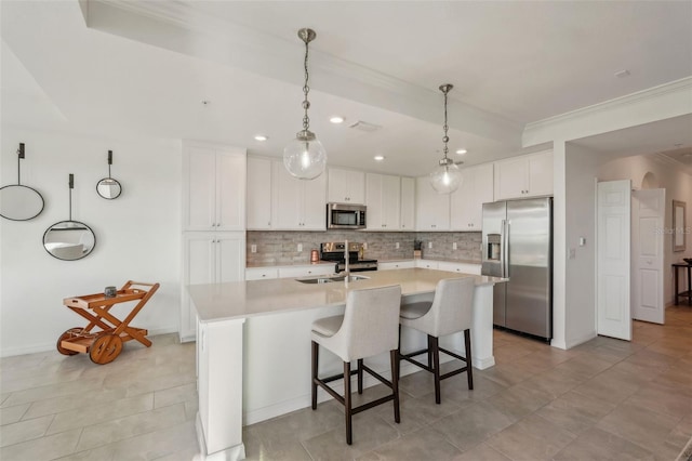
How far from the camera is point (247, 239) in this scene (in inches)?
181

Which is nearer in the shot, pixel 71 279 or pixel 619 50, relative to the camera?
pixel 619 50

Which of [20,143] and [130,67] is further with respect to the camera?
[20,143]

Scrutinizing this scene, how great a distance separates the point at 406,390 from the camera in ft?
8.77

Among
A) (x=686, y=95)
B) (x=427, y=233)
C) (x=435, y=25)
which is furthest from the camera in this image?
(x=427, y=233)

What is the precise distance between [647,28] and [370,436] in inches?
124

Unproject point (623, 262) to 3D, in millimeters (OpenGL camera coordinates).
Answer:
(3432, -395, -4008)

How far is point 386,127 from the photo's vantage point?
3164 mm

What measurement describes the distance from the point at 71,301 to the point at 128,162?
1.68m

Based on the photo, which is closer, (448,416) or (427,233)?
(448,416)

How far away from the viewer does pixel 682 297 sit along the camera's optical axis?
6094mm

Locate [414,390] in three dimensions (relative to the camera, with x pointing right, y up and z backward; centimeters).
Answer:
(57, -132, -267)

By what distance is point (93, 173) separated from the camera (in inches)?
147

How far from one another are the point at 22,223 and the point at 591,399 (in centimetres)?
561

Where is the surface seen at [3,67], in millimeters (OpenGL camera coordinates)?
(-2670, 1270, -2527)

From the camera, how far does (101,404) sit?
2.44m

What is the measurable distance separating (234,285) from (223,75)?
1.57 metres

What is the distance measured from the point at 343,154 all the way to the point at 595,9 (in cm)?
282

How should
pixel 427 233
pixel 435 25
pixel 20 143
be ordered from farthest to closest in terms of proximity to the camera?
pixel 427 233 → pixel 20 143 → pixel 435 25

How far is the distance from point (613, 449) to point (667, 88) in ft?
9.65

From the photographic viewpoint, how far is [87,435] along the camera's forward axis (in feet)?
6.82

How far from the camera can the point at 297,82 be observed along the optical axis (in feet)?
7.59

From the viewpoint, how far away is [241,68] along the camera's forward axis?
6.99 feet
